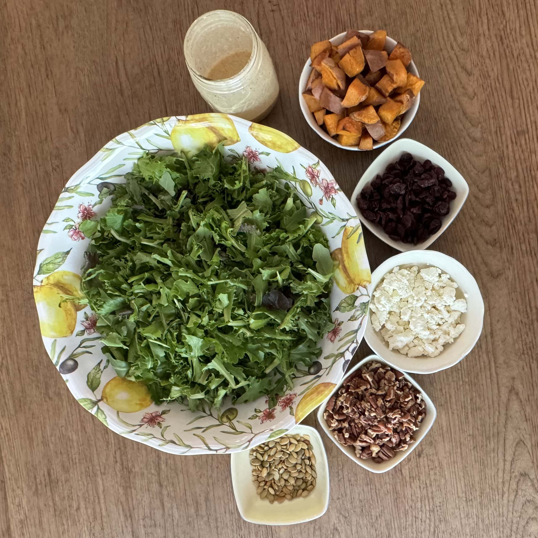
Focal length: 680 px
* **the glass jar depth:** 71.4 centimeters
* **the white bowl of roasted sweet potato near (359, 89) depth:** 68.5 centimeters
* **the white ceramic bowl near (84, 328) depth:** 68.8 centimeters
